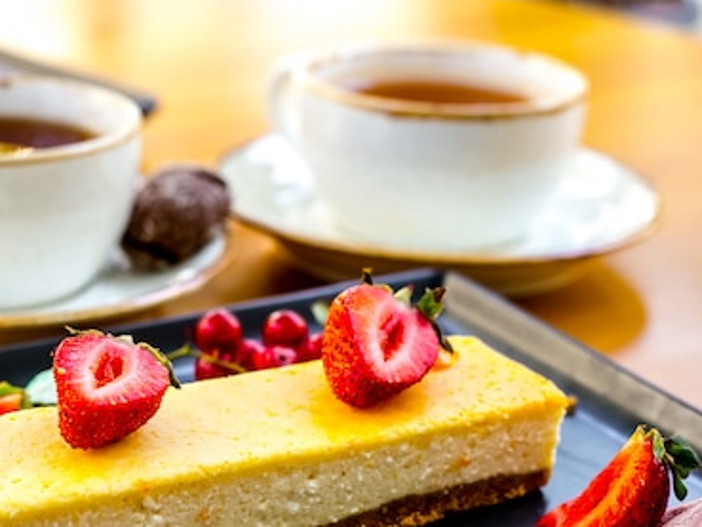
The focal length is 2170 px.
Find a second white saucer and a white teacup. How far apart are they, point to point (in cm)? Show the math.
Second white saucer: pixel (505, 269), depth: about 65.2 cm
White teacup: pixel (429, 139), depth: about 65.2 cm
Gap in the image plane: about 4.5 cm
Depth gap = 65.2 - 65.2 = 0.0 cm
Straight-line distance = sqrt(gap in the image plane^2 + depth gap^2) = sqrt(4.5^2 + 0.0^2) = 4.5 cm
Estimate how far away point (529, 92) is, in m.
0.694
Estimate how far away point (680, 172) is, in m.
0.795
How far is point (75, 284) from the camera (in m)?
0.633
